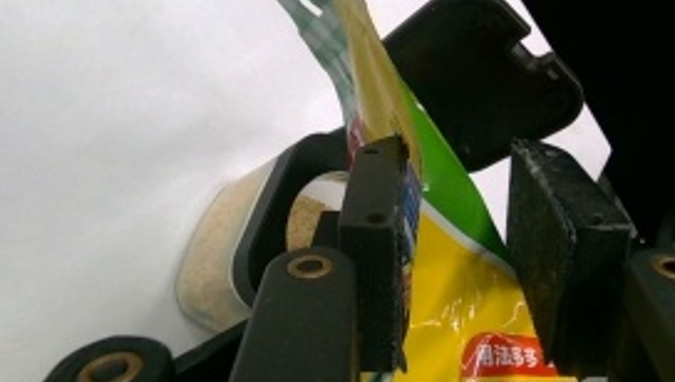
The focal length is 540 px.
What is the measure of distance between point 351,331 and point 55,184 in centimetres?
21.0

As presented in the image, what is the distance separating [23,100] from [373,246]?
0.213 meters

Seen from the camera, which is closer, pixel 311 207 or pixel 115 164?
pixel 311 207

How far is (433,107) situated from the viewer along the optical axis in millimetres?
210

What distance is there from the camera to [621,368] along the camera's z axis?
7.3 centimetres

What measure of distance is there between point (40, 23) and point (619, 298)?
0.257 metres

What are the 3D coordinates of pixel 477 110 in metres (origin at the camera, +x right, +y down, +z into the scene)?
(0.055, -0.032, 0.205)

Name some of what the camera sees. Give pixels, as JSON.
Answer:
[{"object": "bag", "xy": [445, 336]}]

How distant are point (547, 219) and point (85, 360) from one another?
6.7 cm

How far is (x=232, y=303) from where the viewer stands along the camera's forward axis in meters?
0.210

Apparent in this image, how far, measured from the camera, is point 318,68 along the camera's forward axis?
327 millimetres

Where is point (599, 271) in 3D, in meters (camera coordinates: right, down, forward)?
(0.039, 0.012, 0.076)

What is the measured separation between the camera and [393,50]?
192mm

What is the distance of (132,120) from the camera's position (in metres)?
0.261

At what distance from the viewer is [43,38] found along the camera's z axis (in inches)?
9.74

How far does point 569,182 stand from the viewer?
8.9cm

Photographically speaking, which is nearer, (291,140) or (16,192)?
(16,192)

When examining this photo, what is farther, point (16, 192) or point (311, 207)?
point (16, 192)
